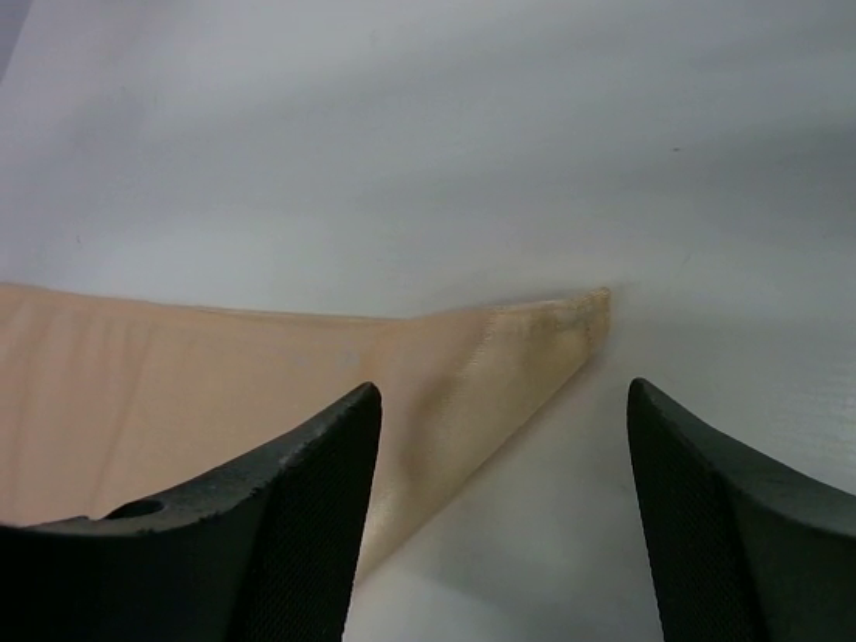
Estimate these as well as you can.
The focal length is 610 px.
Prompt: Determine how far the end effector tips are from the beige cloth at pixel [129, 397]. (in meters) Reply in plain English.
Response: The beige cloth lies roughly 0.218 m from the fingertips.

